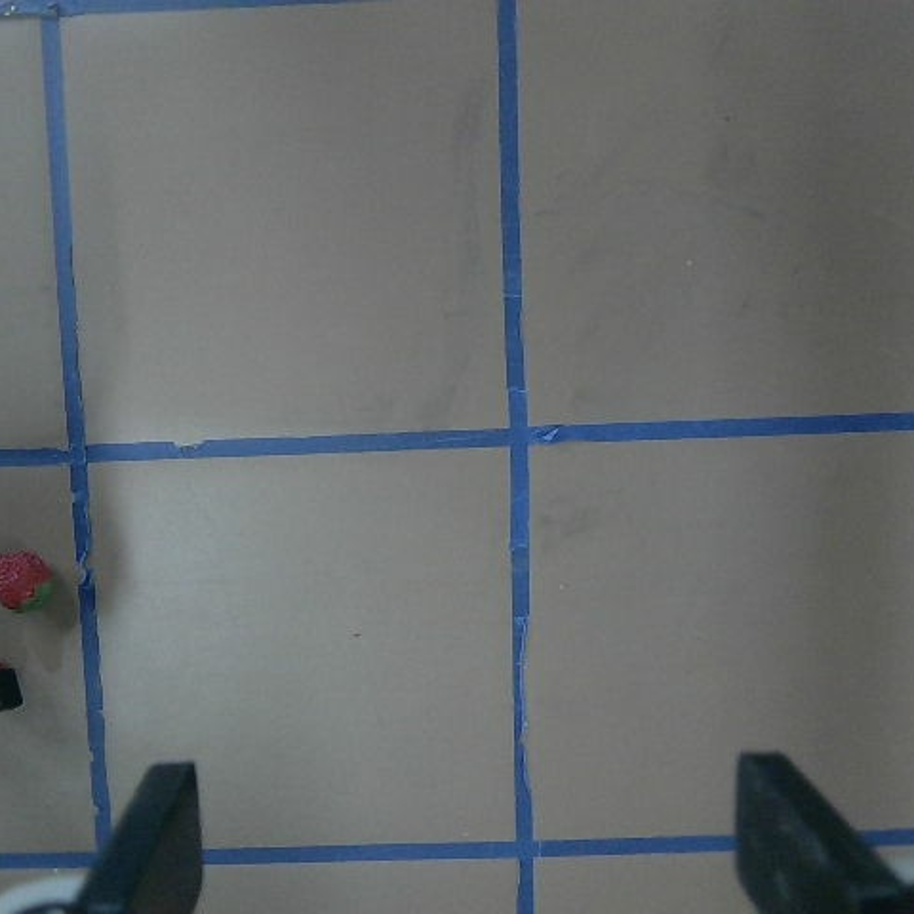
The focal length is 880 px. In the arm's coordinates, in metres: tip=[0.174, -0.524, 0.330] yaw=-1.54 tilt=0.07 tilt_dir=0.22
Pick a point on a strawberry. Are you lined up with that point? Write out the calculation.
Strawberry: pixel (18, 579)
Spot straight below the gripper: (432, 543)
Error right in the picture ≈ -0.220 m
Error up in the picture ≈ -0.010 m
Picture right, in the arm's axes = (cos(yaw), sin(yaw)) = (cos(-1.54), sin(-1.54)) = (0.031, -1.000)
Picture up, in the arm's axes = (-sin(yaw), cos(yaw)) = (1.000, 0.031)
Move = error right × picture right + error up × picture up = -0.220 × (0.031, -1.000) + (-0.010) × (1.000, 0.031) = (-0.017, 0.220) m
Goal = tip + move = (0.174, -0.524) + (-0.017, 0.220) = (0.157, -0.304) m
Distance to move = √((-0.017)² + 0.220²) = 0.221 m
Lined up (within 0.02 m)? 0.221 ≥ 0.02, so no
